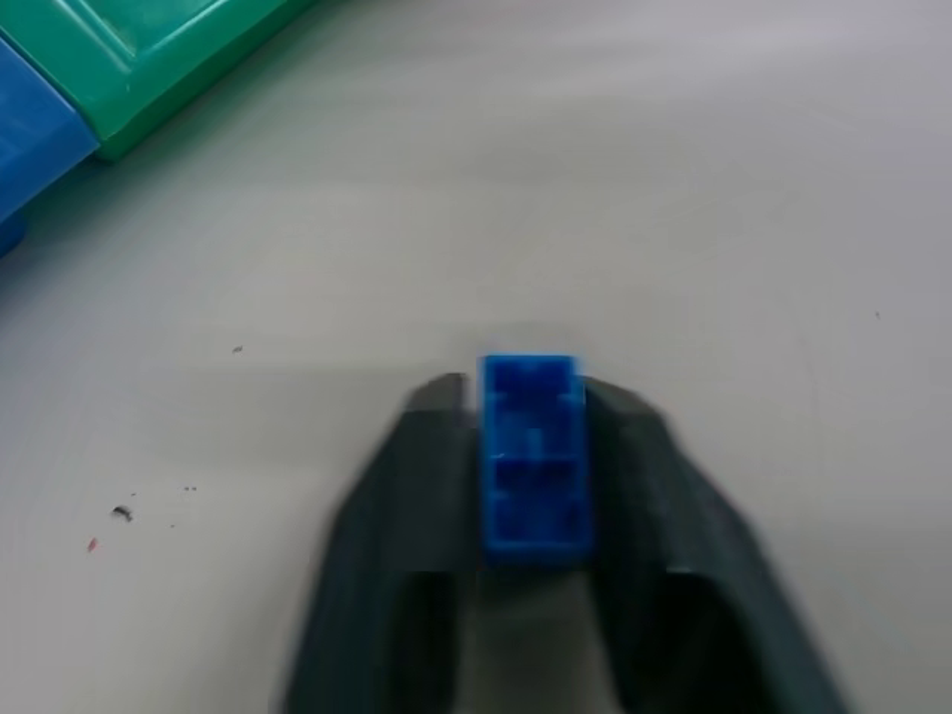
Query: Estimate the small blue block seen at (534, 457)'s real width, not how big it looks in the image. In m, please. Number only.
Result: 0.015
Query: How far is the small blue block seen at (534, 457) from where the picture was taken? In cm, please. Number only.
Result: 8.4
